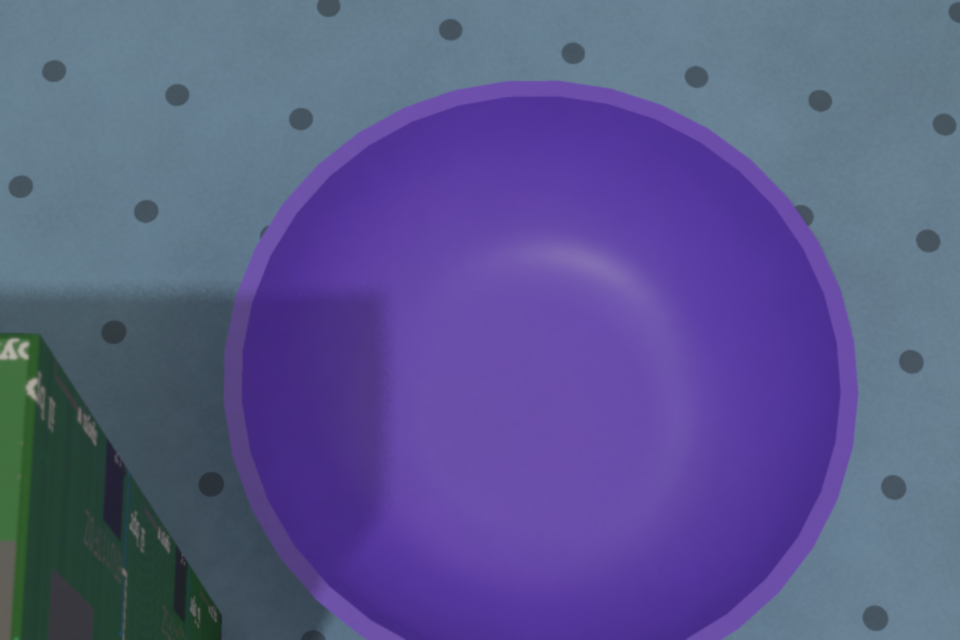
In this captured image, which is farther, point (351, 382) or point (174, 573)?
point (351, 382)

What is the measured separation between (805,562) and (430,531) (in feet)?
0.222

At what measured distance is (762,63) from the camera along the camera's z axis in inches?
15.23

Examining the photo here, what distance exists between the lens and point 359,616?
32.2 centimetres

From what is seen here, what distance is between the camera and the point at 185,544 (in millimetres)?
356

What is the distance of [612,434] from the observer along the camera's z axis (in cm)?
36.0

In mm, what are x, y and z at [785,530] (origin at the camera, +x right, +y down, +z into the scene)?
(51, 35, 334)

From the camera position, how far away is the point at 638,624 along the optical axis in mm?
337

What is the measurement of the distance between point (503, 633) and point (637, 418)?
0.160 feet

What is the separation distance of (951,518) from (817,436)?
0.038m

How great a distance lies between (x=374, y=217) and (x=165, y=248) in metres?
0.043

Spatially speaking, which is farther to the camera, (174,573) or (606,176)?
(606,176)

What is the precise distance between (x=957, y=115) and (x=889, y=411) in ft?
0.202

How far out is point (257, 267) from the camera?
34.0 centimetres

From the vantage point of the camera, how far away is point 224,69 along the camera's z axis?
1.259ft

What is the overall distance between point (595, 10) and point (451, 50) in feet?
0.097

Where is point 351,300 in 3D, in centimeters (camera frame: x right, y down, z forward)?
(-2.3, -0.4, 35.9)

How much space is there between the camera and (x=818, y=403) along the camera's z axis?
1.122 ft

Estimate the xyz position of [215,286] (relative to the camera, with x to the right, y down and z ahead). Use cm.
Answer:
(-4.9, -0.6, 37.1)

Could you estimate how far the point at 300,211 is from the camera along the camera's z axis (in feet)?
1.126
